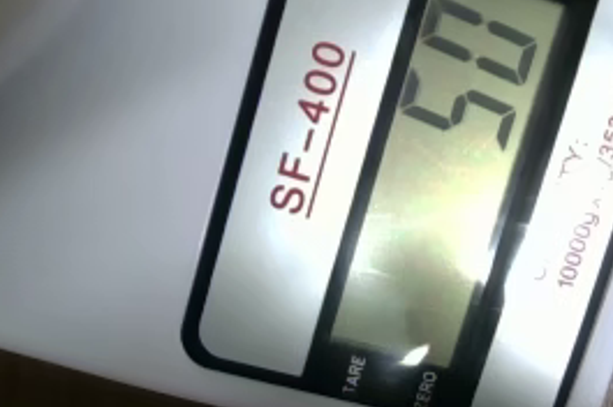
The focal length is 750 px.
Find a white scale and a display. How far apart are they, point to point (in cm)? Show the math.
White scale: pixel (297, 204), depth ≈ 9.9 cm
Display: pixel (486, 33), depth ≈ 10.0 cm
Difference in the image plane ≈ 3.4 cm
Depth difference = 10.0 - 9.9 = 0.1 cm
Straight-line distance = sqrt(difference in the image plane^2 + depth difference^2) = sqrt(3.4^2 + 0.1^2) = 3.4 cm
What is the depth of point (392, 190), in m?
0.101
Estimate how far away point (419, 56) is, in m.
0.099
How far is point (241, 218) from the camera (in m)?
0.099
